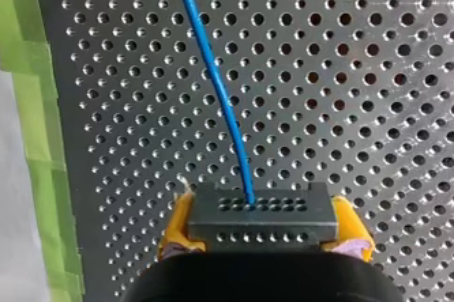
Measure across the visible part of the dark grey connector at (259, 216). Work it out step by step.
True size ≈ 4.0 cm
Edges: (188, 216), (336, 216)
Size in pixels = 336 − 188 = 148 px
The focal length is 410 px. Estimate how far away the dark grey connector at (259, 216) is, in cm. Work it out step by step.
Depth = focal length × true size ÷ size in pixels = 410 × 4.0 ÷ 148 = 11.1 cm
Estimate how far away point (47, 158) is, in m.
0.38
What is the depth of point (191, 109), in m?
0.33
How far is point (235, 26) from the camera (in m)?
0.30
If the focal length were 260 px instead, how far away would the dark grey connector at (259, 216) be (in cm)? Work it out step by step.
Depth = focal length × true size ÷ size in pixels = 260 × 4.0 ÷ 148 = 7.0 cm
